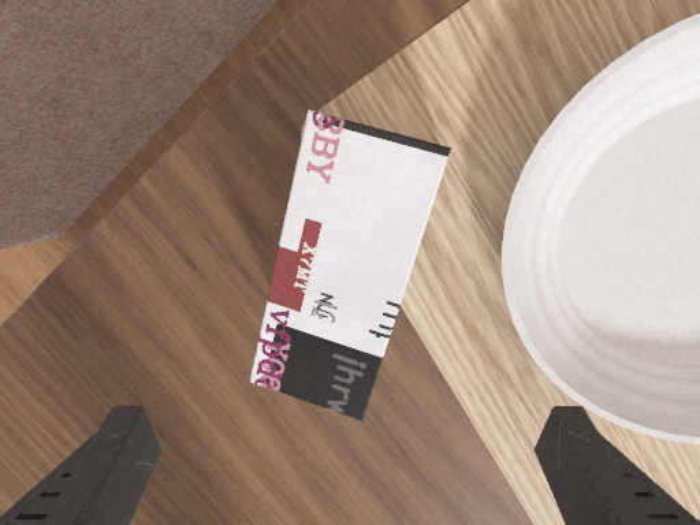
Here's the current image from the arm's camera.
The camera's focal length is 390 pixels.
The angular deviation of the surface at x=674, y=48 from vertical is 53°.
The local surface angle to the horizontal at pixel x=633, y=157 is 0°.
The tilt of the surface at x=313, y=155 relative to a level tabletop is 0°.
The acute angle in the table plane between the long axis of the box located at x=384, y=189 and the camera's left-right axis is 75°.
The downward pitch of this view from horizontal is 72°.
